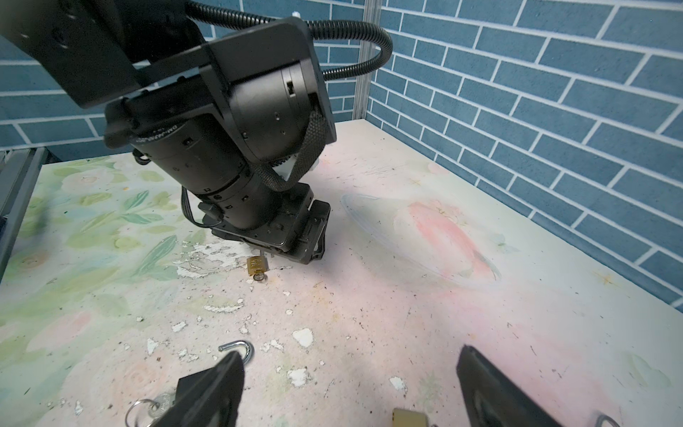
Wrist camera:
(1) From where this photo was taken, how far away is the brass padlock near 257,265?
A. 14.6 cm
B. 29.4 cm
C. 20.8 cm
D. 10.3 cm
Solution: B
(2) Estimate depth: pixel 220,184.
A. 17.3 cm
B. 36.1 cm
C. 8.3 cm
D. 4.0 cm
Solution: A
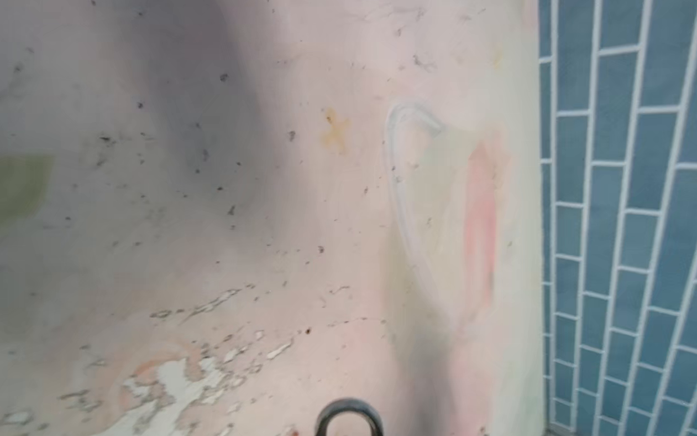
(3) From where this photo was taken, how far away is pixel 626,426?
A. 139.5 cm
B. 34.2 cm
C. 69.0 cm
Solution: C
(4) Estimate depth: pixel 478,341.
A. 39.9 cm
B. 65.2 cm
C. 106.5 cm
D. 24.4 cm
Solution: A
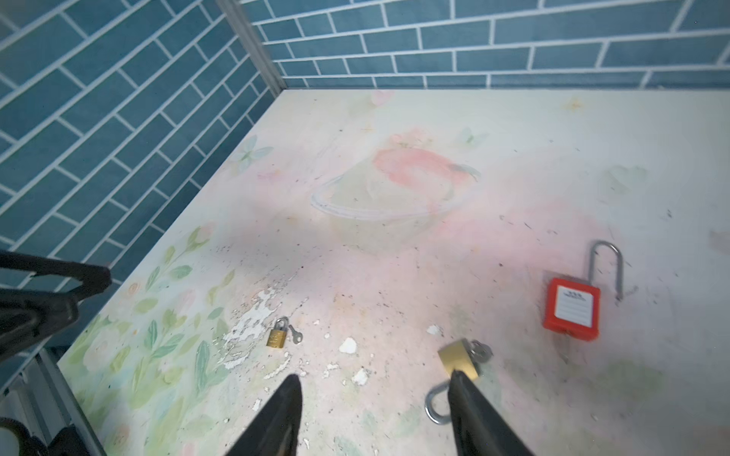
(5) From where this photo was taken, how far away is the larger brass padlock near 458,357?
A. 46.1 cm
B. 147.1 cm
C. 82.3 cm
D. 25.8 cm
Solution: D
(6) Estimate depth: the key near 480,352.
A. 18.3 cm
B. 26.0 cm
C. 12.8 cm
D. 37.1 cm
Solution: B
